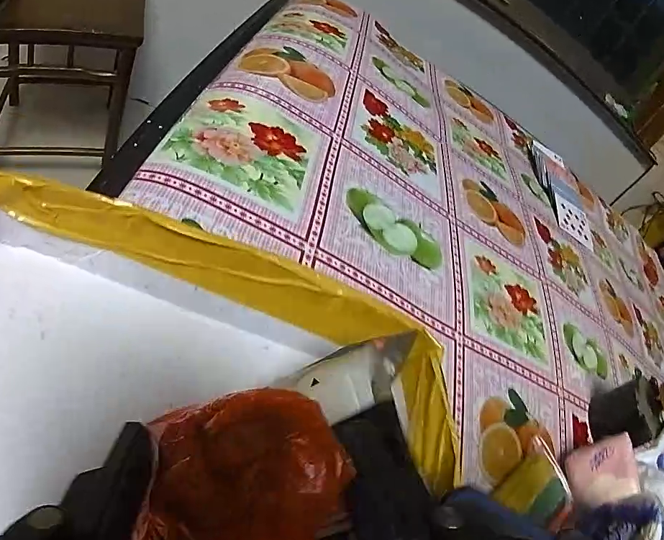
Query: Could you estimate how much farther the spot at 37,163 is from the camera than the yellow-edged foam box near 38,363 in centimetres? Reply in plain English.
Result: That's about 91.1 cm.
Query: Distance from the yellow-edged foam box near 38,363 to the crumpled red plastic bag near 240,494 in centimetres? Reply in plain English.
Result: The distance is about 11.2 cm.
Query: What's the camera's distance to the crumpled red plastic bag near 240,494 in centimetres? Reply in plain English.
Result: It's about 8.5 cm away.
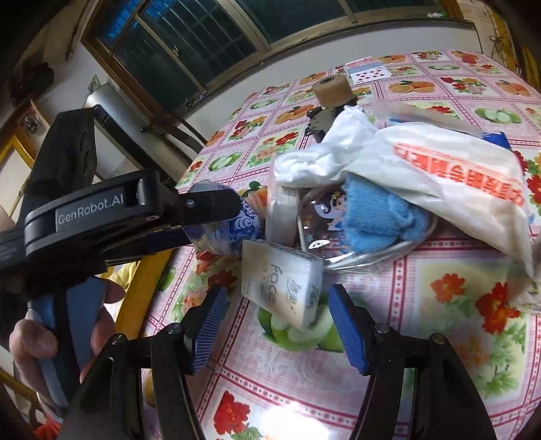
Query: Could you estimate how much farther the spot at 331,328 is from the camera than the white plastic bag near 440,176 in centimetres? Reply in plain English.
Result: That's about 5.6 cm.
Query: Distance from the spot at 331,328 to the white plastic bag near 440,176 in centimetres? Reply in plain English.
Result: The distance is about 11.2 cm.
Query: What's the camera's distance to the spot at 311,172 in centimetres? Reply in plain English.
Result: It's about 12.3 cm away.
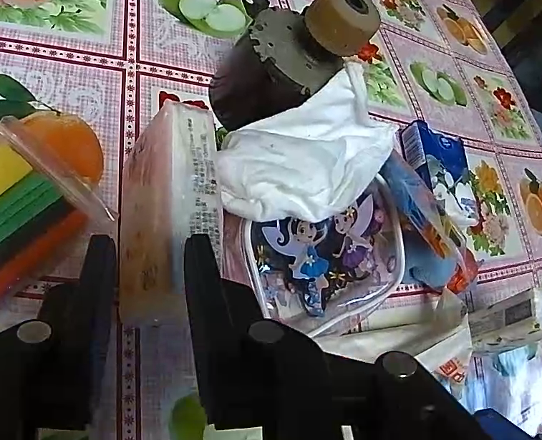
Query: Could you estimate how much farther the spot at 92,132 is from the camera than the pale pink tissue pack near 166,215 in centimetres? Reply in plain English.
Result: That's about 6.0 cm.
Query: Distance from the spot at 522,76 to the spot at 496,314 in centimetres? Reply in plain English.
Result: The distance is about 287.9 cm.
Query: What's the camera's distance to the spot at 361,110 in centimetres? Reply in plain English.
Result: It's about 21.5 cm away.
